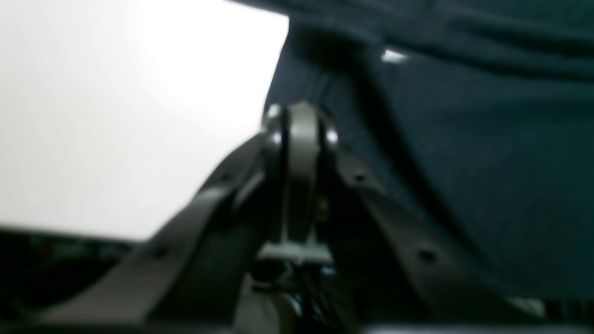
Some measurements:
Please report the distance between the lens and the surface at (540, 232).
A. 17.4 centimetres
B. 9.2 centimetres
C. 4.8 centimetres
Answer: A
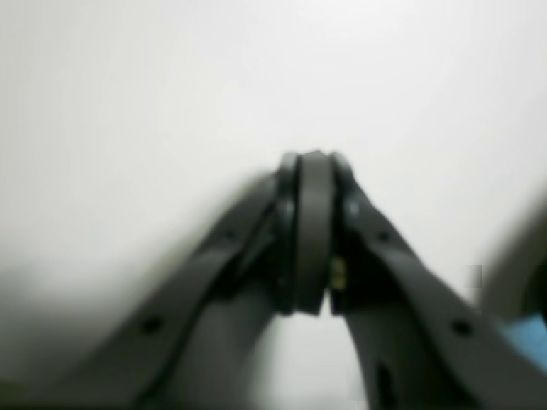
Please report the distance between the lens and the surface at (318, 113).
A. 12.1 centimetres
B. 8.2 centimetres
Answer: A
